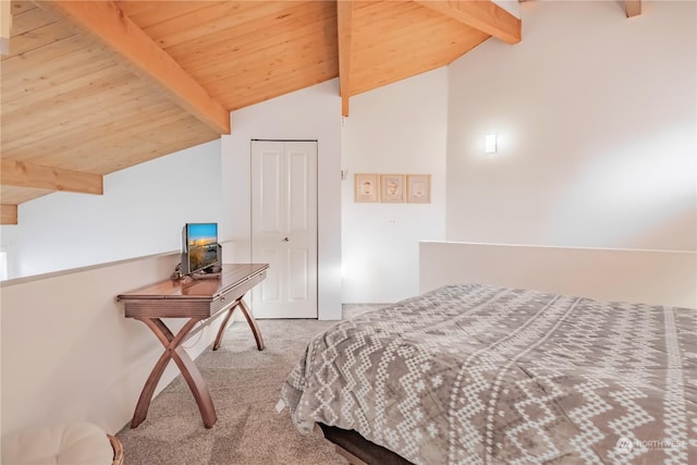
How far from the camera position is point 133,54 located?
6.73 ft

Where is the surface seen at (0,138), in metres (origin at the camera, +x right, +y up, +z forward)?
(-2.89, 0.78, 2.87)

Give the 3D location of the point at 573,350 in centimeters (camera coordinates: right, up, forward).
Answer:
(80, -42, 123)

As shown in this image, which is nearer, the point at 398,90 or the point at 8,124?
the point at 8,124

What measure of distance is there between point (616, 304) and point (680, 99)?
2311 mm

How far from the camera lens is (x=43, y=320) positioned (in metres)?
1.40

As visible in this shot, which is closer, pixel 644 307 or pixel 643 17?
pixel 644 307

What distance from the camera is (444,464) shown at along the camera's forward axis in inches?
40.9

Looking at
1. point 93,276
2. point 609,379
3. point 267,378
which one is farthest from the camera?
point 267,378

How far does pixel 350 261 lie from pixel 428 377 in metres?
3.46

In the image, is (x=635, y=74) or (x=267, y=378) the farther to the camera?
(x=635, y=74)

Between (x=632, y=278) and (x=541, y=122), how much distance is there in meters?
1.83

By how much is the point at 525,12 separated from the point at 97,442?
15.6ft

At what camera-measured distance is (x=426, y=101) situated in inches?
176

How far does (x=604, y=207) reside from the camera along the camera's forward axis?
3287mm

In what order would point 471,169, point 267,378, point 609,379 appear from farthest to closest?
1. point 471,169
2. point 267,378
3. point 609,379

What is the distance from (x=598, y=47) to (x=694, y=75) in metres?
0.79

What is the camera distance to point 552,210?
361cm

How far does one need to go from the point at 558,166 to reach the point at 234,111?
3.49 metres

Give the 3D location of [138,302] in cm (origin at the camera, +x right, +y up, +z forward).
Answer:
(-112, -37, 184)

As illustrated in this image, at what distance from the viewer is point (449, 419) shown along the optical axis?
3.48ft

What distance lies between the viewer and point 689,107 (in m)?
2.88

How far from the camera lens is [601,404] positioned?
0.89m
